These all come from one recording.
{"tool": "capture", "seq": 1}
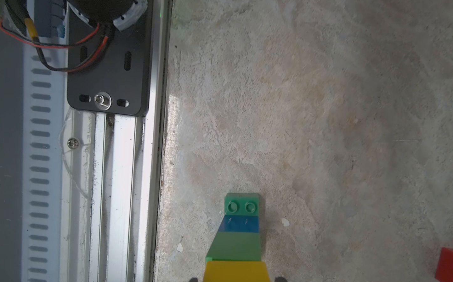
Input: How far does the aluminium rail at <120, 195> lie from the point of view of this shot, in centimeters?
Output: Approximately 21.6cm.
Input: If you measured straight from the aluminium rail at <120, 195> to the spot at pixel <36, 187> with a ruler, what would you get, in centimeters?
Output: It's about 8.4cm.
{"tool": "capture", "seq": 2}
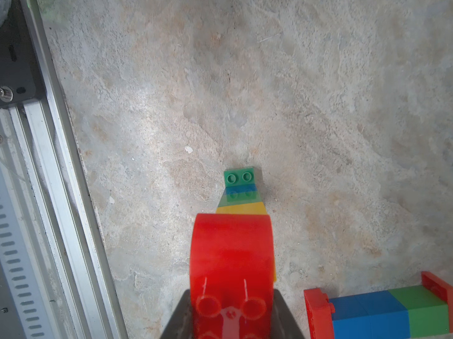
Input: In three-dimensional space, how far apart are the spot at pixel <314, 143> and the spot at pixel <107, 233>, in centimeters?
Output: Estimated: 26.4cm.
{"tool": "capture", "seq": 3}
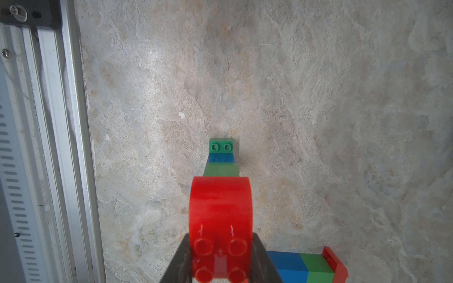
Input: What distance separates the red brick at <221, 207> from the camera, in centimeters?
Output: 7.8cm.
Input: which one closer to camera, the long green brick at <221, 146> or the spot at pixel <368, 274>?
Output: The long green brick at <221, 146> is in front.
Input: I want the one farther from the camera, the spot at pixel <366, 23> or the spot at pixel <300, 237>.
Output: Probably the spot at pixel <300, 237>.
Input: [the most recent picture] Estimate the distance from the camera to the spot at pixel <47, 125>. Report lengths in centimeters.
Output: Estimated at 21.2cm.
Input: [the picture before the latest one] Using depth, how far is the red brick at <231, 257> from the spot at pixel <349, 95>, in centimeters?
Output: About 21.7cm, straight-line.
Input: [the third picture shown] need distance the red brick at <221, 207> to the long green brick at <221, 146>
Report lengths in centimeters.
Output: The distance is about 12.5cm.
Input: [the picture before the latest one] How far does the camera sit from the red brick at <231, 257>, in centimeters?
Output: Looks like 7.7cm.
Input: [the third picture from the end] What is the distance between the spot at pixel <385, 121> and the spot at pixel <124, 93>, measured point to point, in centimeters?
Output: About 24.7cm, straight-line.
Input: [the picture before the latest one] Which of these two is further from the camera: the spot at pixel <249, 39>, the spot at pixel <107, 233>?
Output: The spot at pixel <107, 233> is farther.
